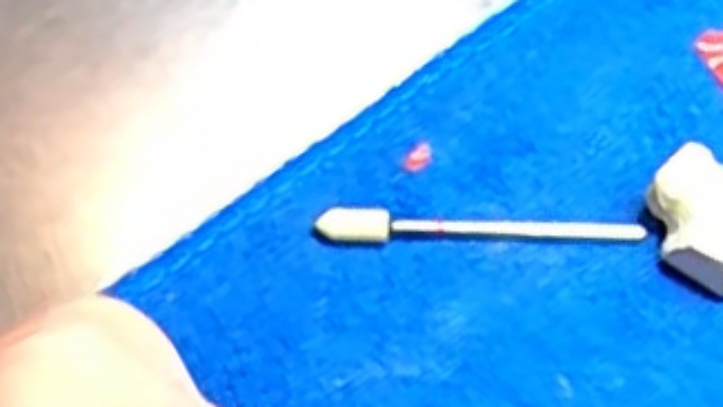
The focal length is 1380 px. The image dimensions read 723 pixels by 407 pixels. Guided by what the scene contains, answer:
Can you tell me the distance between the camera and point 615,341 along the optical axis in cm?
20.0

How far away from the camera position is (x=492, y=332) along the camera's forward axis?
0.202 m

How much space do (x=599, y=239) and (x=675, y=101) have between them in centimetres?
3.1

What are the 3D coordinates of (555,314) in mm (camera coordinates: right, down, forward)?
(28, 16, 203)

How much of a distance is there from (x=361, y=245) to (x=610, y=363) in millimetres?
40

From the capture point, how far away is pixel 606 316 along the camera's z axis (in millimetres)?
202

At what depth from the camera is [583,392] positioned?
19.5 cm

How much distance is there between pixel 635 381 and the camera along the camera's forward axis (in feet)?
0.643

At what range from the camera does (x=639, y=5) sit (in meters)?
0.237

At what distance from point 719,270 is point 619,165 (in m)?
0.029

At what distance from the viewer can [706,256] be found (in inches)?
7.72

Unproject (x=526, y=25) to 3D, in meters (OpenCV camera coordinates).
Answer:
(0.027, -0.030, 0.233)

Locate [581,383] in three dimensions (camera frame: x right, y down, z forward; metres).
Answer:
(0.031, 0.025, 0.196)

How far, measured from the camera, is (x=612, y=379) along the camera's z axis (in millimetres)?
196

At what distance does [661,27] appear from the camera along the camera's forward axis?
0.769 ft
